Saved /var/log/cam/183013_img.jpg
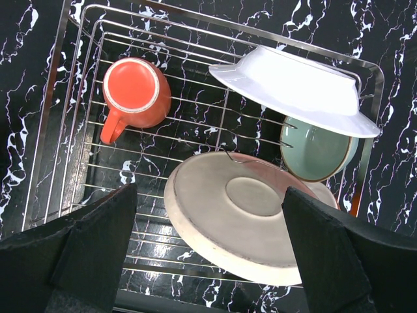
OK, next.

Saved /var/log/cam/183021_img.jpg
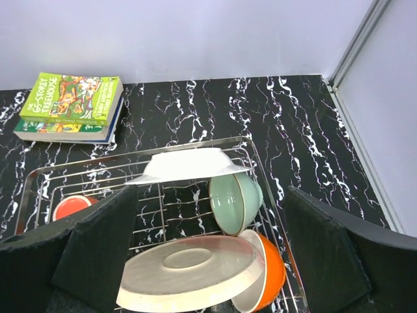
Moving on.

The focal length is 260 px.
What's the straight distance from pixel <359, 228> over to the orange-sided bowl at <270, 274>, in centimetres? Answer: approximately 29.2 cm
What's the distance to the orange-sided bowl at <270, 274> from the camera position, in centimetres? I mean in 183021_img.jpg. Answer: approximately 34.3 cm
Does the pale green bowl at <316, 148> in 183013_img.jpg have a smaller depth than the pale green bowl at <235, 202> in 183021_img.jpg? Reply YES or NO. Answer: YES
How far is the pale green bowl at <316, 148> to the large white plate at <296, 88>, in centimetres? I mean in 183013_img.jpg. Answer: approximately 15.5 cm
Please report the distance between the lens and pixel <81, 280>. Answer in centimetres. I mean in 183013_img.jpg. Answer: approximately 8.7 cm
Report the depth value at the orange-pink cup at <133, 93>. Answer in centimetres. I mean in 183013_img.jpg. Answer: approximately 27.0 cm
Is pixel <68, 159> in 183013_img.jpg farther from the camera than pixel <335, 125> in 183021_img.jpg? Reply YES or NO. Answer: NO
